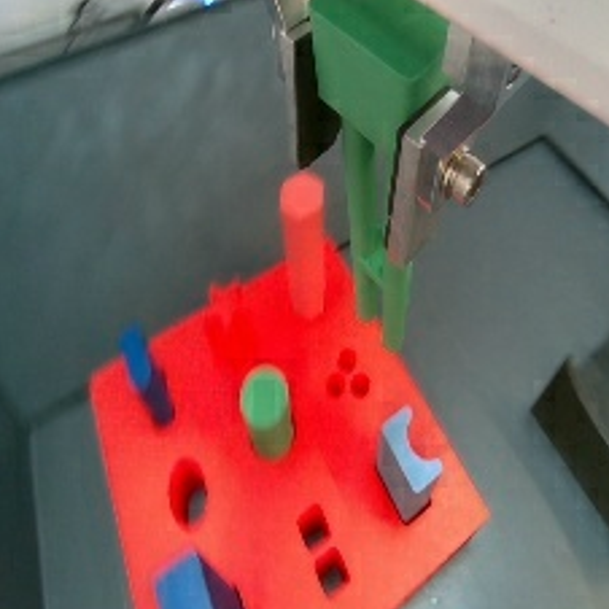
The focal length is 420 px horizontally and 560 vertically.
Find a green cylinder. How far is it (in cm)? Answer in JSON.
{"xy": [268, 413], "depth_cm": 28.1}
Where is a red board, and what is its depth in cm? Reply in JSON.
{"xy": [268, 507], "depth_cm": 30.1}
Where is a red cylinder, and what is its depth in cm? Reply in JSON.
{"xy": [305, 241], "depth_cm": 31.1}
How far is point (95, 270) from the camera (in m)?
0.38
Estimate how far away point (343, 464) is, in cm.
31.5
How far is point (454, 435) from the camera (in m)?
0.38
